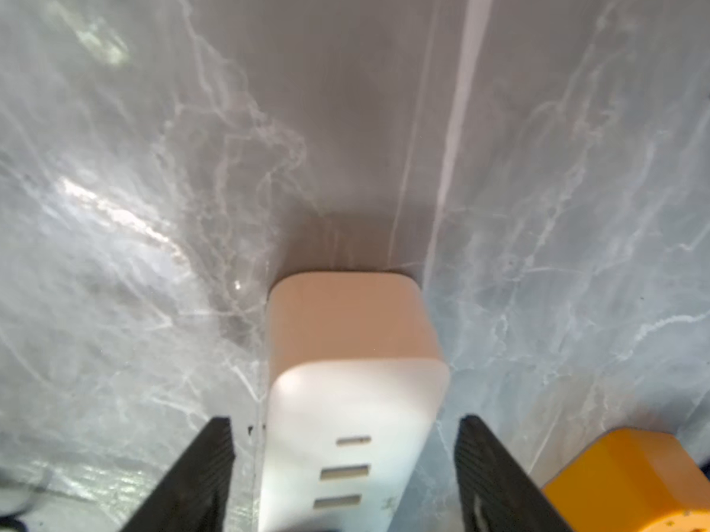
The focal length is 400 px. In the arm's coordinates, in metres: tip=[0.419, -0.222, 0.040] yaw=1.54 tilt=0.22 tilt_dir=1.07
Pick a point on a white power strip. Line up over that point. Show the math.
White power strip: at (344, 399)
Where the gripper would land: (347, 437)
Offset right in the picture ≈ -0.001 m
Offset up in the picture ≈ 0.019 m
Picture right, in the arm's axes = (cos(yaw), sin(yaw)) = (cos(1.54), sin(1.54)) = (0.031, 1.000)
Picture up, in the arm's axes = (-sin(yaw), cos(yaw)) = (-1.000, 0.031)
Move = offset right × picture right + offset up × picture up = -0.001 × (0.031, 1.000) + 0.019 × (-1.000, 0.031) = (-0.019, 0.000) m
Goal = tip + move = (0.419, -0.222) + (-0.019, 0.000) = (0.400, -0.222) m
Distance to move = √((-0.019)² + 0.000²) = 0.019 m
Lined up to begin with (within 0.02 m)? 0.019 < 0.02, so yes
